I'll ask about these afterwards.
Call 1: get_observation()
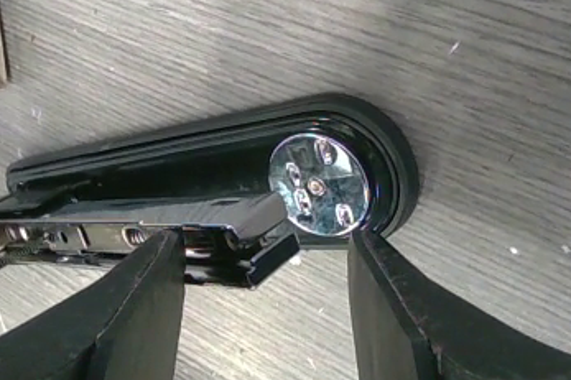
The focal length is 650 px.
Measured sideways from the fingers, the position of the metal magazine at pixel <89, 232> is 5 centimeters to the left.
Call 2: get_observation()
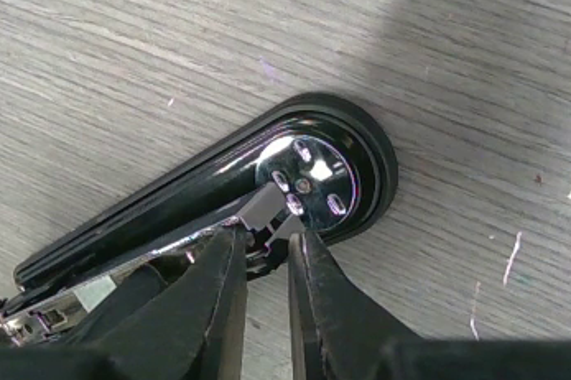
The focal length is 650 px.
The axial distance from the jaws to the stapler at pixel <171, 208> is 3 centimeters.
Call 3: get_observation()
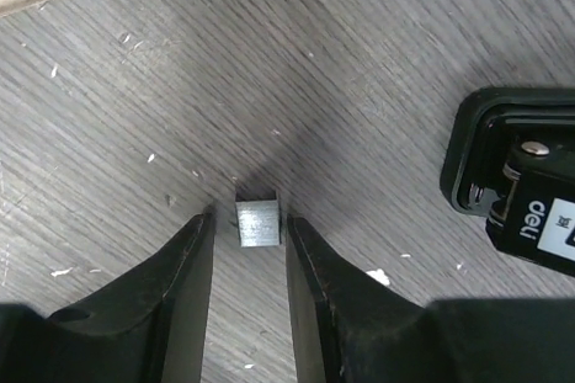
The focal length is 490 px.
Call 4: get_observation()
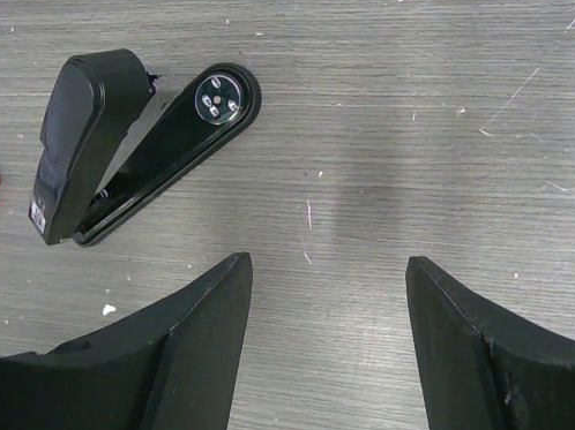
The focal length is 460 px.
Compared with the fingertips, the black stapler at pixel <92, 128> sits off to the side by 10 centimeters to the left.
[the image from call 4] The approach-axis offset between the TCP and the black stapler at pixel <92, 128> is 6 centimeters.
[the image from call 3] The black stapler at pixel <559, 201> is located 8 centimeters from the end effector's fingertips.
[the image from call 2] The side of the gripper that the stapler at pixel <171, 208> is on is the left.
